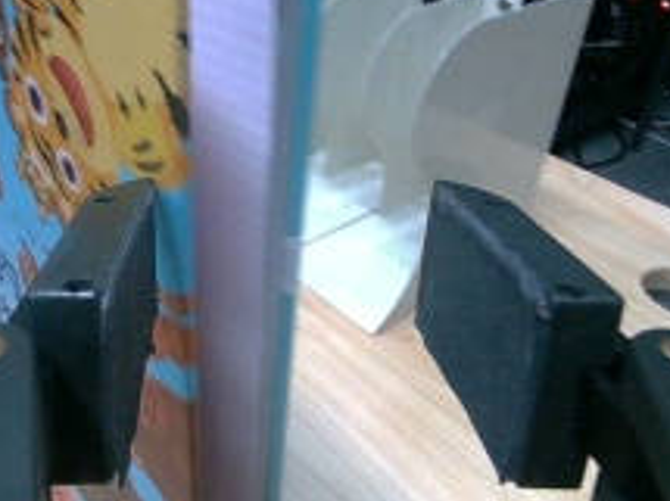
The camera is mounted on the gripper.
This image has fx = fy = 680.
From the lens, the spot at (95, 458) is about 7.0 centimetres away.
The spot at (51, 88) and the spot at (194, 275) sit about 5.4 centimetres from each other.
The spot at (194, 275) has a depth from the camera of 12.0 centimetres.
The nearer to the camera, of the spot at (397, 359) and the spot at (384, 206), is the spot at (397, 359).
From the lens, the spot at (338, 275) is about 42.5 centimetres away.
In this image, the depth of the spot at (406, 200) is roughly 45.8 centimetres.
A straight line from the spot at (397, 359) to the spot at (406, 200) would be 12.4 centimetres long.
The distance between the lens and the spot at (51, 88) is 13.4 centimetres.
